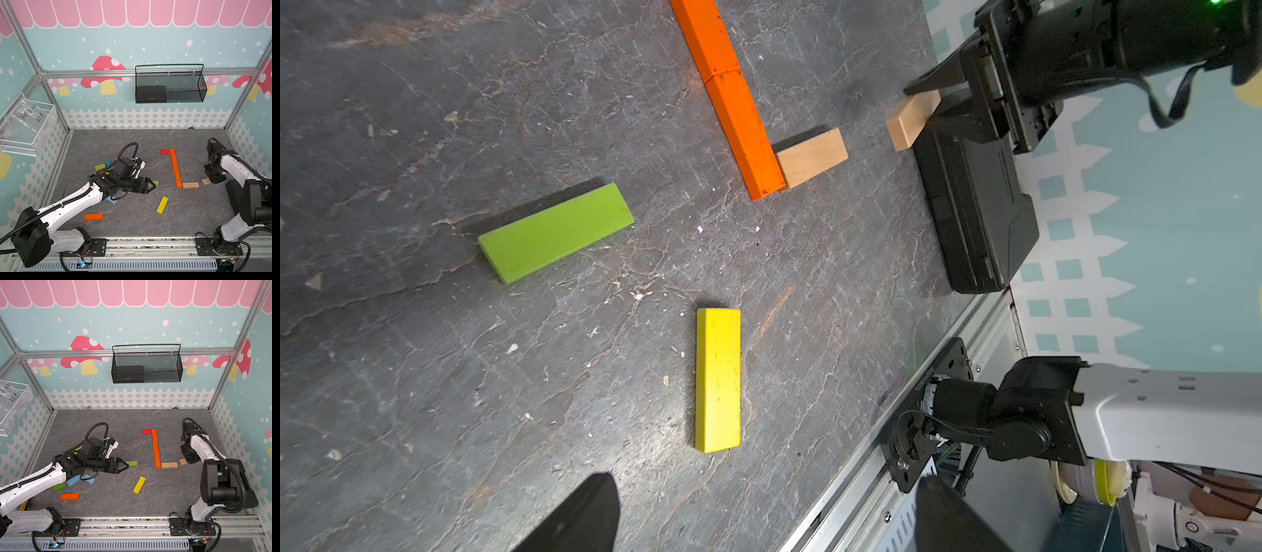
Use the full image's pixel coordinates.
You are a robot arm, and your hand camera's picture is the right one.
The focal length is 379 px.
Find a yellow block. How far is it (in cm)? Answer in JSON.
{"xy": [719, 380], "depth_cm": 25.6}
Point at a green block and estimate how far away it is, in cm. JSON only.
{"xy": [554, 233], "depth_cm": 20.3}
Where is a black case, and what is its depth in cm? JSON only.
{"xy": [975, 213], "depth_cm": 44.6}
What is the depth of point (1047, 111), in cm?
29.7
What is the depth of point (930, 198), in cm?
47.7
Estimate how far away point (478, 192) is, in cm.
19.2
